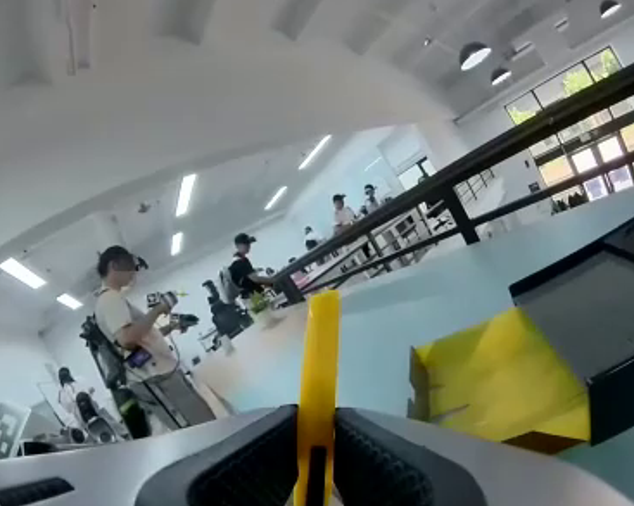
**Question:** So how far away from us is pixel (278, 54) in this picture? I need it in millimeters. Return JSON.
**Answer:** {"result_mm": 2888}

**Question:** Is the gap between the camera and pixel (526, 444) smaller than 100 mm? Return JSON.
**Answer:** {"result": false}

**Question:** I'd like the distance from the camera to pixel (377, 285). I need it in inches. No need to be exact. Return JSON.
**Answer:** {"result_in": 41}

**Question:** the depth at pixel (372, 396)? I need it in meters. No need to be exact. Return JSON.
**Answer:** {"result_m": 0.40}

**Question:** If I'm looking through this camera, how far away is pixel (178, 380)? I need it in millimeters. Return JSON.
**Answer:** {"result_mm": 1038}

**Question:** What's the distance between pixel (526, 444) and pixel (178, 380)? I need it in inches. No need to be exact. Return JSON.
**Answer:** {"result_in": 51}

